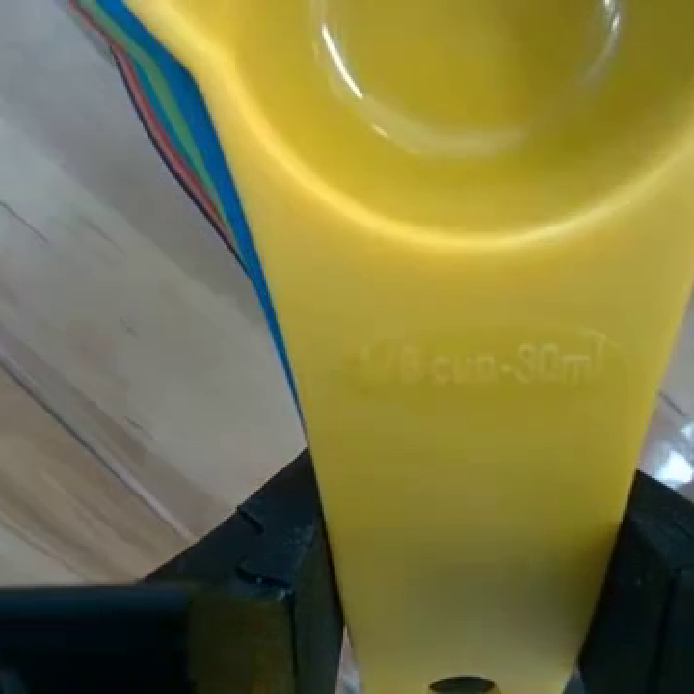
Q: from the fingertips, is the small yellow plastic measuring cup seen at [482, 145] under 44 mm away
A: no
